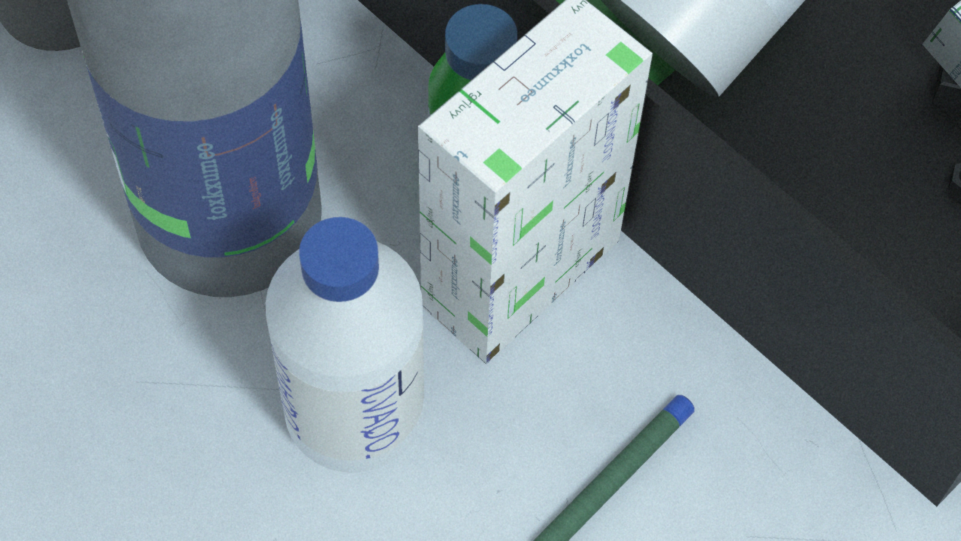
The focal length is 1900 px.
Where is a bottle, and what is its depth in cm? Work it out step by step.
Location: (347, 347)
Edges: (271, 346), (422, 343)
Size in the image = √((422 − 271)² + (346 − 343)²) = 151 px
True size ≈ 6.1 cm
Distance = focal length × true size / size in the image = 1900 × 6.1 / 151 = 76.8 cm
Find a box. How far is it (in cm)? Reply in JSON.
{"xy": [528, 175], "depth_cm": 74.1}
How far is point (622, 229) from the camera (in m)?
0.899
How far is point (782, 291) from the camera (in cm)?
81.7
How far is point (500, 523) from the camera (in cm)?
83.4
